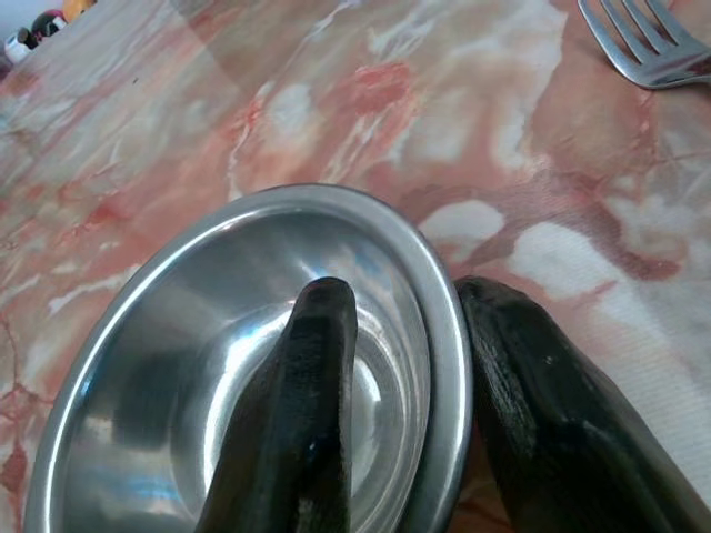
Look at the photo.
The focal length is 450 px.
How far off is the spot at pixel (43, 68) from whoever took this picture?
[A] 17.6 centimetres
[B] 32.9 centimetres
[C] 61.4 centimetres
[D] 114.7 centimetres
C
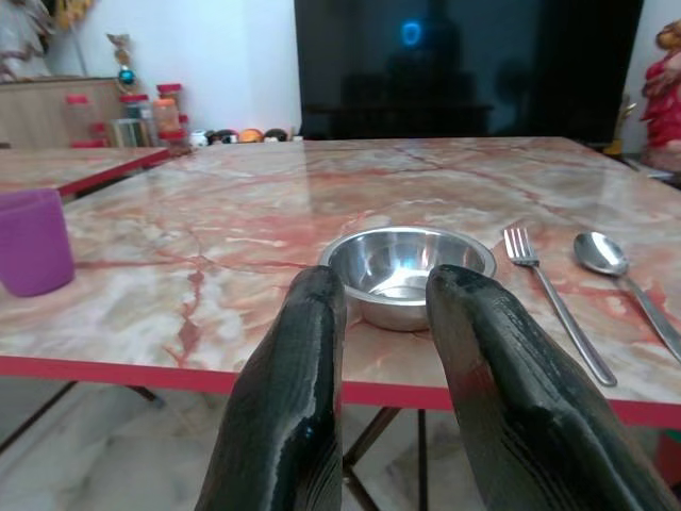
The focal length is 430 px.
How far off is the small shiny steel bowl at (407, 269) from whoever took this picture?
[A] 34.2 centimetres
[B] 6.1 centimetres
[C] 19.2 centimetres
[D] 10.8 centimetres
A
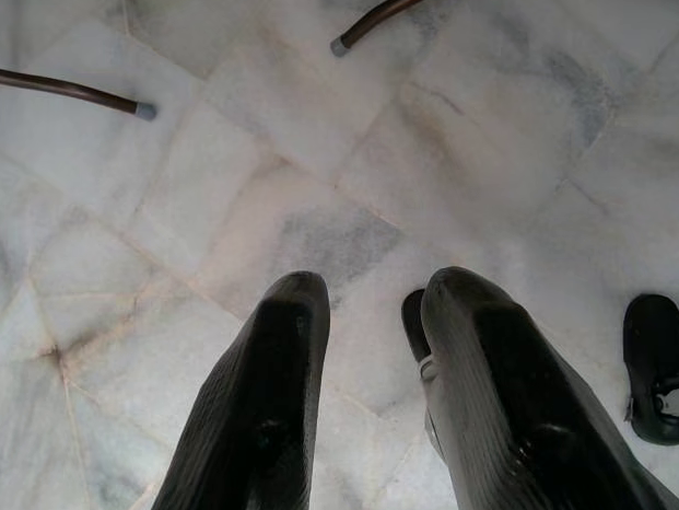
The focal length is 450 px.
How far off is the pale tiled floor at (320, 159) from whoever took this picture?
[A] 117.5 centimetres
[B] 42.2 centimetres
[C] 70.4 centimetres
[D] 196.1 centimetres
C
